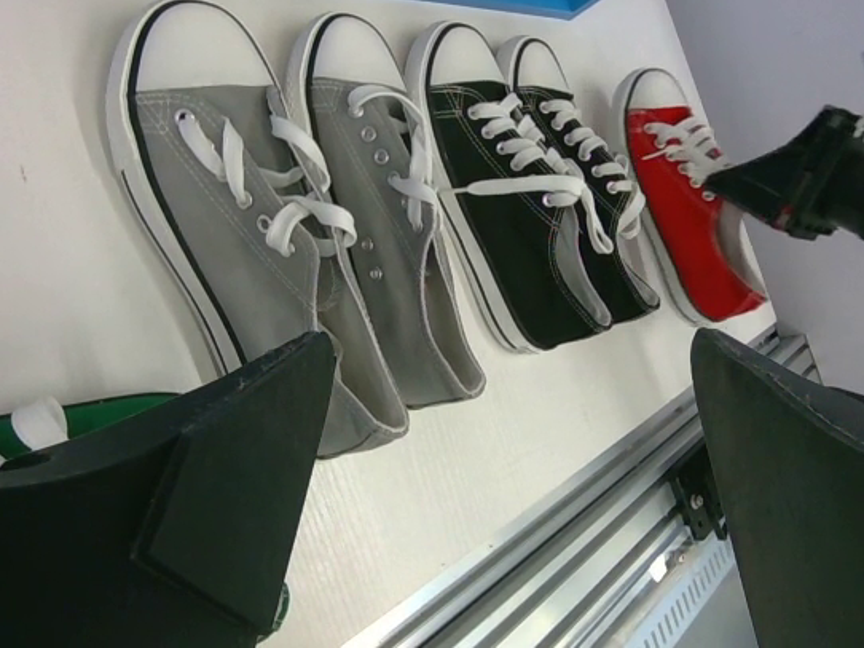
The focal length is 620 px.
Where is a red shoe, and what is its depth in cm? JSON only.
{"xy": [691, 225], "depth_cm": 56.1}
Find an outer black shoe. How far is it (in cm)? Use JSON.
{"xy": [509, 205], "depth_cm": 43.3}
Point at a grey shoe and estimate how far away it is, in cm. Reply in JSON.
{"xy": [216, 184], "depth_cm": 29.6}
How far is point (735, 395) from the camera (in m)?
0.12
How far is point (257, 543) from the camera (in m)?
0.11
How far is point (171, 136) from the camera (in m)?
0.29
